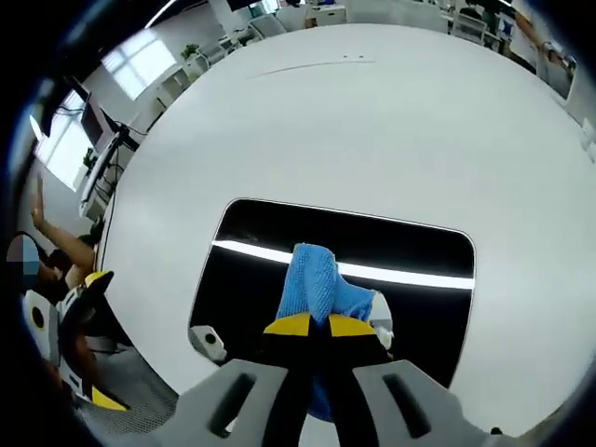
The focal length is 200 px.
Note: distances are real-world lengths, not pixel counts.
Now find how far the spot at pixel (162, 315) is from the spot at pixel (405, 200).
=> My estimate is 27.1 cm.
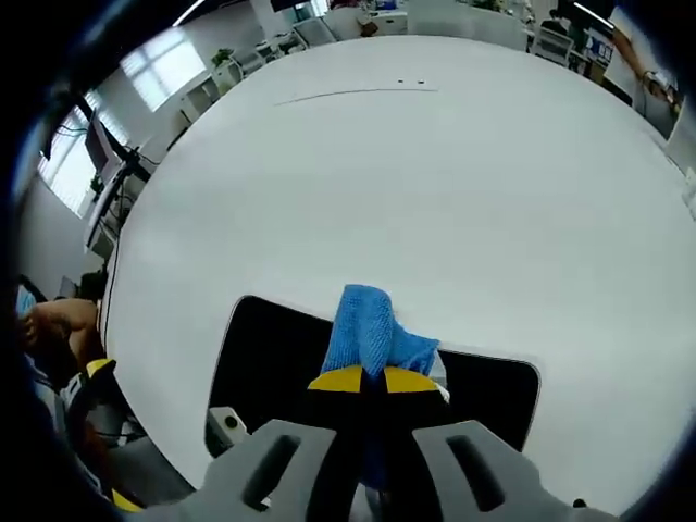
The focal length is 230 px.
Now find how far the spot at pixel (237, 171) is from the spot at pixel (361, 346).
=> My estimate is 25.7 cm.
